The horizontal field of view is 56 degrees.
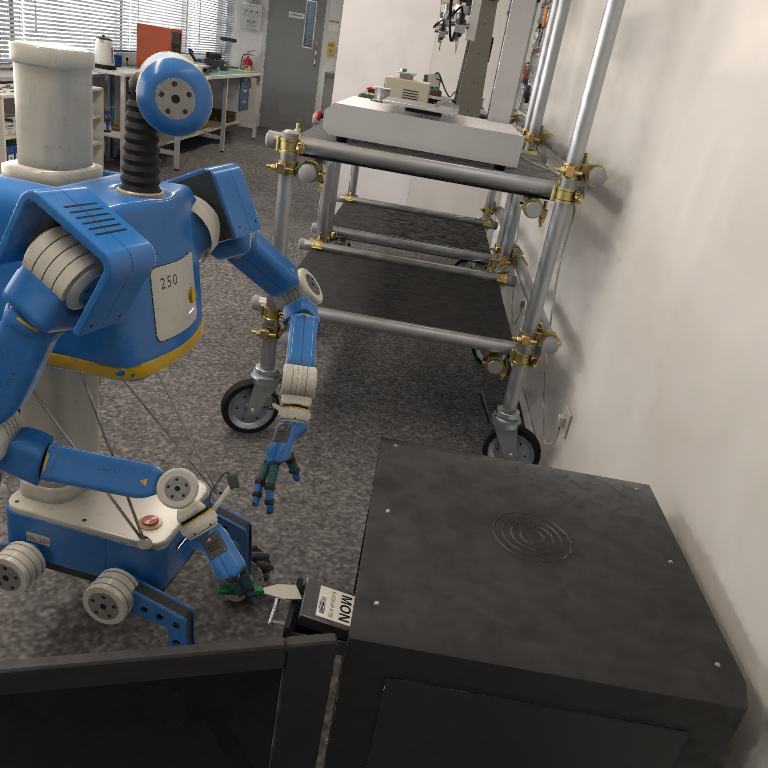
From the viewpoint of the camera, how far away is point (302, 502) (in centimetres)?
218.3

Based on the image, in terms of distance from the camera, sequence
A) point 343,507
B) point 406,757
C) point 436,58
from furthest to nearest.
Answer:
point 436,58 > point 343,507 > point 406,757

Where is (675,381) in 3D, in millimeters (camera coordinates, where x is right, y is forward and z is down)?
(609, 1498, -5)

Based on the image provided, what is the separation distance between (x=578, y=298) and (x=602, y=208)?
0.30 m

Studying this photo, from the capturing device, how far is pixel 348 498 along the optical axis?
7.354ft

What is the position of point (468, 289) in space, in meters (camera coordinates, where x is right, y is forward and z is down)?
(0.354, 3.000, -0.395)

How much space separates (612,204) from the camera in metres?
2.23

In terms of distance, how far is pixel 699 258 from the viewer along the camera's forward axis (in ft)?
4.88

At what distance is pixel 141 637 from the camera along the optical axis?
5.295 ft

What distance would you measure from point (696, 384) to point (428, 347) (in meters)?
2.18

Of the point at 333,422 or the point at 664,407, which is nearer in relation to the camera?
the point at 664,407

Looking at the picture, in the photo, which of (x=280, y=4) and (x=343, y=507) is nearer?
(x=343, y=507)

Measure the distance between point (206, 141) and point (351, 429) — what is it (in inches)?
267.40

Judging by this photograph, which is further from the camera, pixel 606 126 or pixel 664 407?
pixel 606 126

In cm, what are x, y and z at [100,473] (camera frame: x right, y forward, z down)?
(-46.9, 118.5, 14.8)

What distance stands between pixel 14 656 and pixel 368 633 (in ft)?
3.23

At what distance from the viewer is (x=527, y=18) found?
96.75 inches

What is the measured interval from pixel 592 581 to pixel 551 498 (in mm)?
221

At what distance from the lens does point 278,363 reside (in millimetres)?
3074

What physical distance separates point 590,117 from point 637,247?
1.351ft

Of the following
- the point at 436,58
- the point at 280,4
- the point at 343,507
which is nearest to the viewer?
the point at 343,507

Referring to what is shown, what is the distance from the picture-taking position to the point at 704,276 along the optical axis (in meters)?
1.45

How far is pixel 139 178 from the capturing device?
3.960 feet
